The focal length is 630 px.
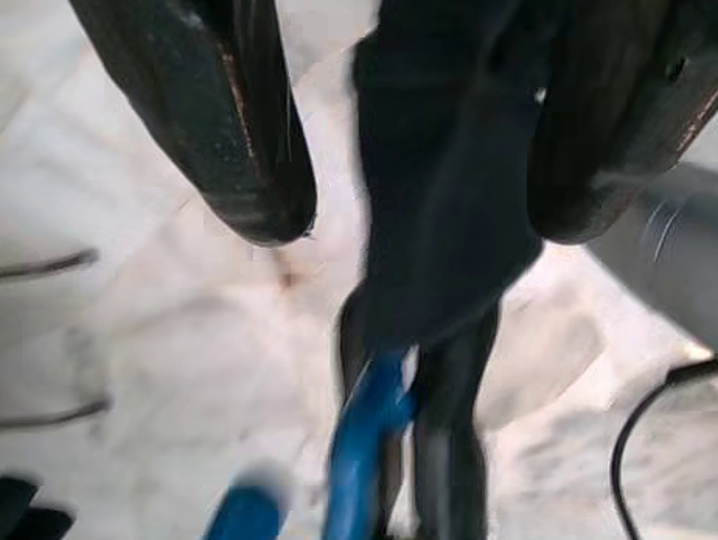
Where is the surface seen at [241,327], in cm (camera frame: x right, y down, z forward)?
(-19.1, 9.4, 104.2)

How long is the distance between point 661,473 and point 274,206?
1008 millimetres

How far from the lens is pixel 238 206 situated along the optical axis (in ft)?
0.260

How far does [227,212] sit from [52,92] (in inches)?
35.73

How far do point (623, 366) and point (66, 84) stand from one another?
3.030 ft

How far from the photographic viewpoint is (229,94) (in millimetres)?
61

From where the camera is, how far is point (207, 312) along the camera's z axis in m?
1.042

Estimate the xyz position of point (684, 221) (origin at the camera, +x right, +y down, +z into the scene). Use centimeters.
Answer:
(16.2, -2.4, 30.5)

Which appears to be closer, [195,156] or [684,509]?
[195,156]

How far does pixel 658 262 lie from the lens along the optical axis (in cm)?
31.7

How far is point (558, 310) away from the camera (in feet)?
3.391

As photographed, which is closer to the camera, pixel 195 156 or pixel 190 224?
pixel 195 156

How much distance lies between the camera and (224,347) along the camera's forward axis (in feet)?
3.424

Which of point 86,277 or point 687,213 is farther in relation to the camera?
point 86,277

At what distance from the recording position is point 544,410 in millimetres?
971

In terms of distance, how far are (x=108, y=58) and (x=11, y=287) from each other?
1071 millimetres

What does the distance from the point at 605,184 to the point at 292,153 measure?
4.1 cm

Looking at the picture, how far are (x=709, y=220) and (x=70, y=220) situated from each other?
87.9 cm

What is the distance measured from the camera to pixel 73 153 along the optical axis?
89.0cm

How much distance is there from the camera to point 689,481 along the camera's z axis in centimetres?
91.8

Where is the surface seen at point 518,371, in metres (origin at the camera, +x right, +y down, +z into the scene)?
(0.256, 0.161, 0.998)

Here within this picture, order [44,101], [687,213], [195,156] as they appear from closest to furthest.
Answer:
[195,156] → [687,213] → [44,101]

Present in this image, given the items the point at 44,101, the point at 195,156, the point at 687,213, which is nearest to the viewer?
the point at 195,156
